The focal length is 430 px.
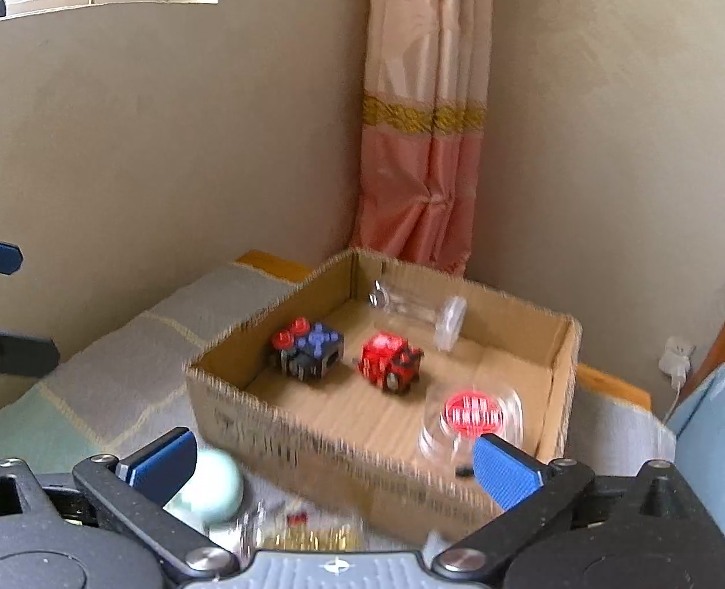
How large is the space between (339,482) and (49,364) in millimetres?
182

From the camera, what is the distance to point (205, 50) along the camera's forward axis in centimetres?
47.1

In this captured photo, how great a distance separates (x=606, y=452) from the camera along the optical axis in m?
0.34

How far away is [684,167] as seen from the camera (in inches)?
29.74

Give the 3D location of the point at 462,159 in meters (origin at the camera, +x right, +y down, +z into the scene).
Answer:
(0.200, -0.272, 0.822)

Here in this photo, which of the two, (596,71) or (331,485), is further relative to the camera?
(596,71)

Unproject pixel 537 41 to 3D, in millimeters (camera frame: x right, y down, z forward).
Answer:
(414, -598, 825)

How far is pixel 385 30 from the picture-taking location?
2.188 ft

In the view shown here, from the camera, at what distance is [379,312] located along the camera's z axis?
1.547ft

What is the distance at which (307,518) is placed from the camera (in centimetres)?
26.6

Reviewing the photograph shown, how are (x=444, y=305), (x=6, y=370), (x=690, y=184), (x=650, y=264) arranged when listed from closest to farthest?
(x=6, y=370), (x=444, y=305), (x=690, y=184), (x=650, y=264)

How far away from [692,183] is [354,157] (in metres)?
0.79

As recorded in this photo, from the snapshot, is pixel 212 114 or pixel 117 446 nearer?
pixel 117 446

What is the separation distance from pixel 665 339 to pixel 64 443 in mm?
1236

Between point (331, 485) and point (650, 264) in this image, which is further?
point (650, 264)

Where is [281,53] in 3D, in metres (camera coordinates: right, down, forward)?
(-0.119, -0.378, 0.589)

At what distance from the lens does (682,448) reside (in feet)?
2.33

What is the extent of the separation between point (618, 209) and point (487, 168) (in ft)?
1.13

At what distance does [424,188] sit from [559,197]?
1.294 ft

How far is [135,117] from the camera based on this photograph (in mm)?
426

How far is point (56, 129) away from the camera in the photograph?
0.34 m

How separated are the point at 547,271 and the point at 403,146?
21.10 inches

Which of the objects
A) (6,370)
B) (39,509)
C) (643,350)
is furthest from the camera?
(643,350)
